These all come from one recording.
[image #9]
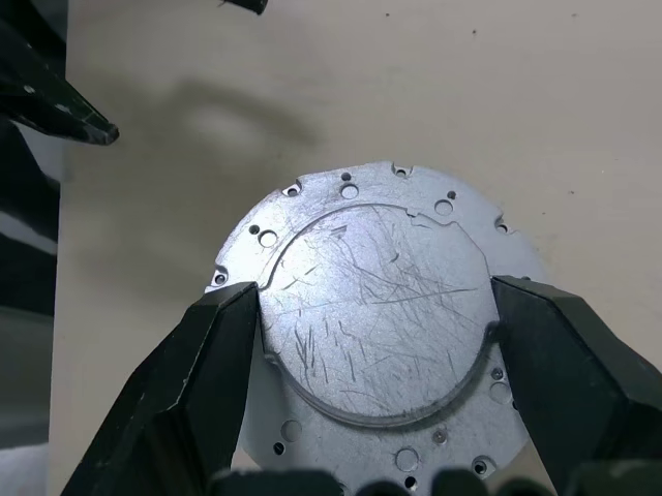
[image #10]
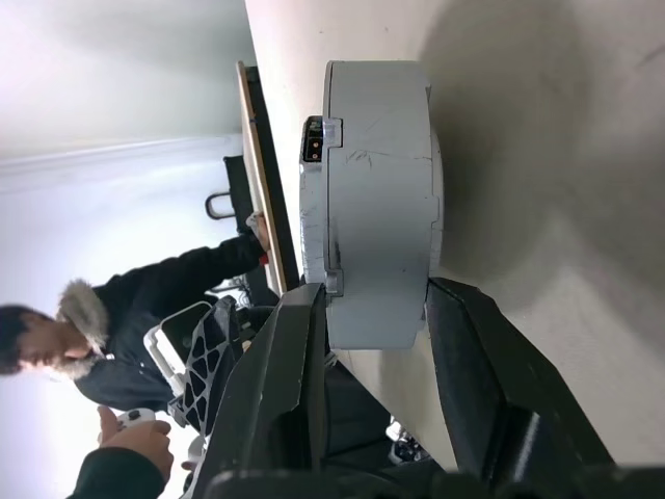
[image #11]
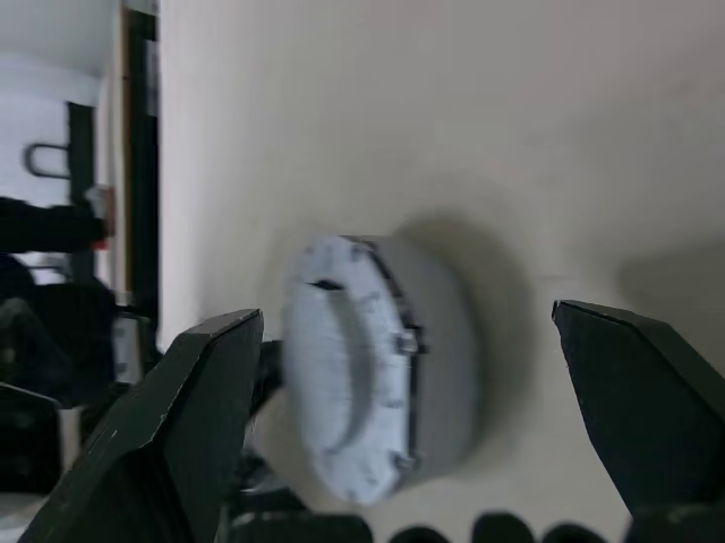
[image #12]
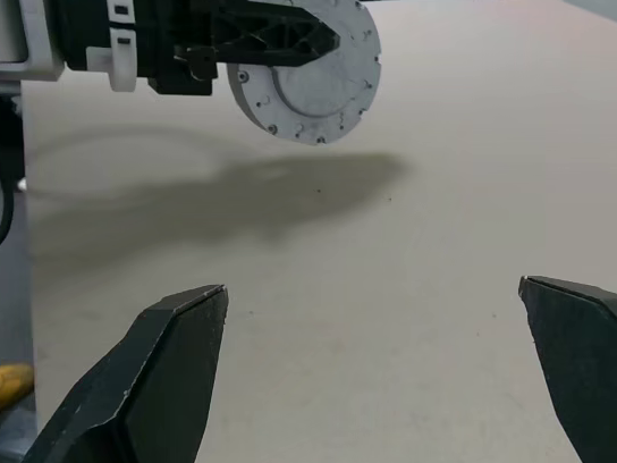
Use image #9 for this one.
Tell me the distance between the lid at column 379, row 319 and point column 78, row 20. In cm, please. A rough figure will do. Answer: About 24 centimetres apart.
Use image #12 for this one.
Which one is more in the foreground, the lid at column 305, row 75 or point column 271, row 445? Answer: Point column 271, row 445, I think.
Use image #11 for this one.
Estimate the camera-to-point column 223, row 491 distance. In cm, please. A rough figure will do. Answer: It's 7 centimetres away.
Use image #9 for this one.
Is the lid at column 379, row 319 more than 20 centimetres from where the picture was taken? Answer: No
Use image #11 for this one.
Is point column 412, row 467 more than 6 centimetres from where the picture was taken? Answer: Yes
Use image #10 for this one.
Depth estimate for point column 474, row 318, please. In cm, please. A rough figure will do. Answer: The camera is 8 centimetres from point column 474, row 318.
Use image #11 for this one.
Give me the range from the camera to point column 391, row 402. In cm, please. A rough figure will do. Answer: Roughly 13 centimetres.
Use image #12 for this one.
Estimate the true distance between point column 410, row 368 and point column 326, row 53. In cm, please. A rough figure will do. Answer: Roughly 17 centimetres.
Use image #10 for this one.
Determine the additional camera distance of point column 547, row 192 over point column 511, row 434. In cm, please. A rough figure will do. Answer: Around 4 centimetres deeper.
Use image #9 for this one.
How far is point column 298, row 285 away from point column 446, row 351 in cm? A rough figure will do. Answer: Looks like 4 centimetres.
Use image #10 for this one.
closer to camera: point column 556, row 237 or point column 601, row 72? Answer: Looks like point column 601, row 72.
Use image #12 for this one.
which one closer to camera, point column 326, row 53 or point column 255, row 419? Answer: Going with point column 255, row 419.
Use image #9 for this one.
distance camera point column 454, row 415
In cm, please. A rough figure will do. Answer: It's about 9 centimetres away.
